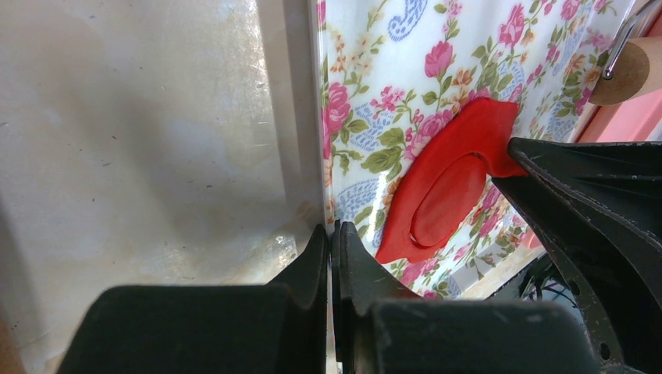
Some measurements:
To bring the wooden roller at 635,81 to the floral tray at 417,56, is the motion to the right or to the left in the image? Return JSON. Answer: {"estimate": "left"}
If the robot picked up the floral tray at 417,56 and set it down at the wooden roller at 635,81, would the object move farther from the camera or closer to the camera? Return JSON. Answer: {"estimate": "farther"}
